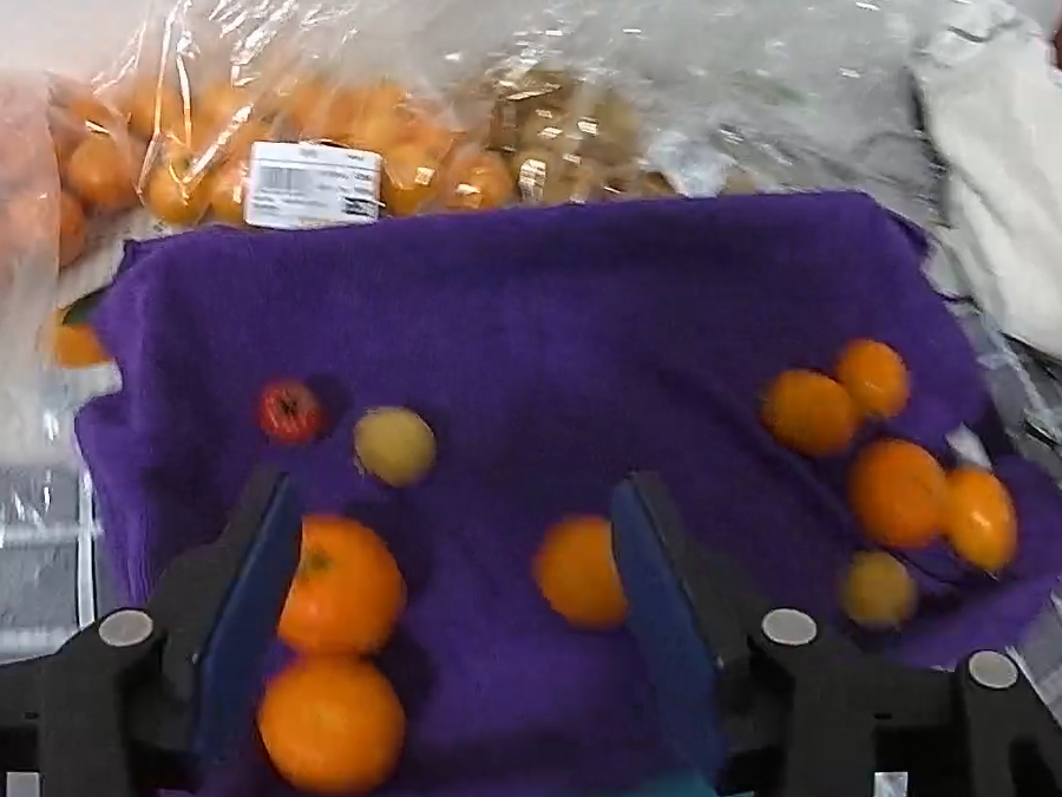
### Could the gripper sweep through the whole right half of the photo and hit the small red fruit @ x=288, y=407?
no

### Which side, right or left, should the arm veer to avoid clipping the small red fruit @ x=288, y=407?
right

